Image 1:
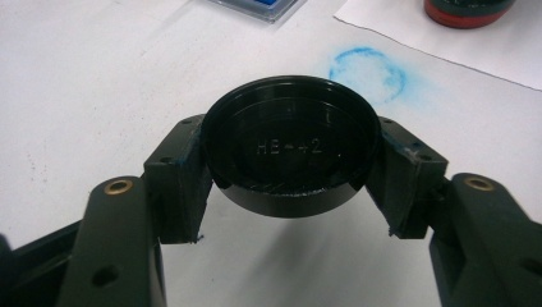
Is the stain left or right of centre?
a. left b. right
b
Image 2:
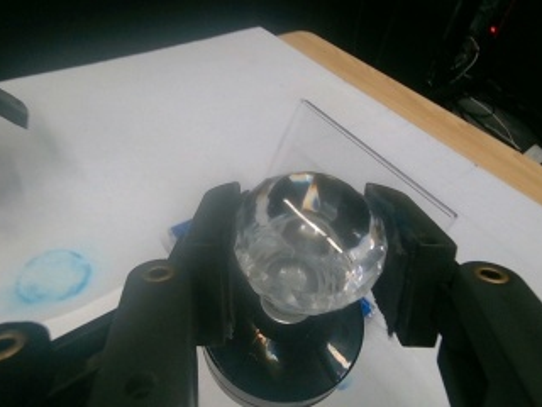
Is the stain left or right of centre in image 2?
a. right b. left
b
